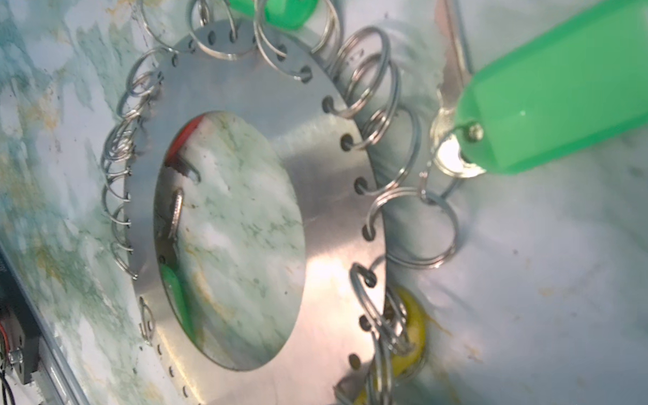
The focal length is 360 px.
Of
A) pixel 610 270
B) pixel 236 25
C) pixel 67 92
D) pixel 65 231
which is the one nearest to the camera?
pixel 610 270

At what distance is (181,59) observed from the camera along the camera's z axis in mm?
143

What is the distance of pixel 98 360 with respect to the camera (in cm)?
25.3

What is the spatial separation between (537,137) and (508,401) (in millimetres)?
58

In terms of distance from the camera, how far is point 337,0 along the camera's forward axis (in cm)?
10.2

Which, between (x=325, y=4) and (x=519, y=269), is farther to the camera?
(x=325, y=4)

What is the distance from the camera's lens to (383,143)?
0.315 ft

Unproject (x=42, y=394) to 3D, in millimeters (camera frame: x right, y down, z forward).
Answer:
(-256, 166, 349)

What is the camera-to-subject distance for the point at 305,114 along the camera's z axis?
0.342 feet

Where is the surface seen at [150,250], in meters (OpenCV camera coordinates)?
(-0.075, 0.021, 0.166)

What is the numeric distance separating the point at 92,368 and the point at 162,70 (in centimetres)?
21.6

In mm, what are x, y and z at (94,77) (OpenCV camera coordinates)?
(-119, -61, 205)

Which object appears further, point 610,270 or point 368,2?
point 368,2

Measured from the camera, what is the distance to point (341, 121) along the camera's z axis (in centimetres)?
9.7

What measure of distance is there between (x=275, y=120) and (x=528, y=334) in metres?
0.087

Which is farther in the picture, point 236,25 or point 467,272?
point 236,25

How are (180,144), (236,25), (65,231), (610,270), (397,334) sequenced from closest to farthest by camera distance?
(610,270) → (397,334) → (236,25) → (180,144) → (65,231)

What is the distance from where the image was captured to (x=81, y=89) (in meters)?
0.217

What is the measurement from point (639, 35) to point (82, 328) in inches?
12.74

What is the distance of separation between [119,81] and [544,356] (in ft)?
0.673

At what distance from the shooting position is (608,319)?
67 millimetres

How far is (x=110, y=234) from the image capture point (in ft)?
0.712

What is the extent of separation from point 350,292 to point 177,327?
9.5cm
